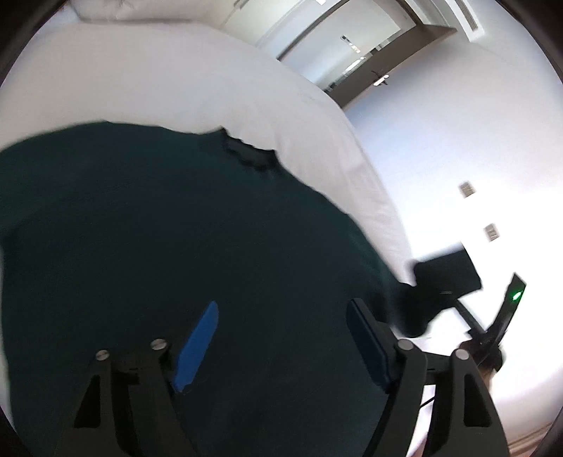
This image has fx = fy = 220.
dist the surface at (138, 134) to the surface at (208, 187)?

10.7 cm.

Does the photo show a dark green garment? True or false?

True.

